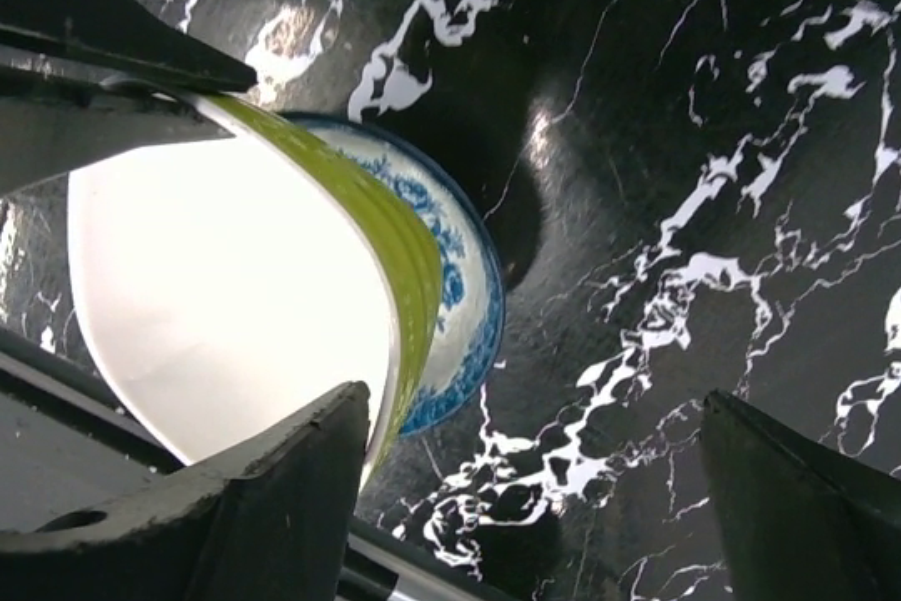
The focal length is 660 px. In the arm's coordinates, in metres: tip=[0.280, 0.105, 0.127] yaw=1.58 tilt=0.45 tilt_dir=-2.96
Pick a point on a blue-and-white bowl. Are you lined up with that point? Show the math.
Blue-and-white bowl: at (464, 346)
Where the gripper would land: (562, 237)
Offset right in the image ≈ -0.032 m
Offset up in the image ≈ -0.029 m
Image right, in the arm's axes = (cos(yaw), sin(yaw)) = (cos(1.58), sin(1.58)) = (-0.009, 1.000)
Image up, in the arm's axes = (-sin(yaw), cos(yaw)) = (-1.000, -0.009)
Move = offset right × image right + offset up × image up = -0.032 × (-0.009, 1.000) + (-0.029) × (-1.000, -0.009) = (0.029, -0.032) m
Goal = tip + move = (0.280, 0.105) + (0.029, -0.032) = (0.309, 0.073) m
Distance to move = √(0.029² + (-0.032)²) = 0.043 m
Lined up (within 0.02 m)? 0.043 ≥ 0.02, so no
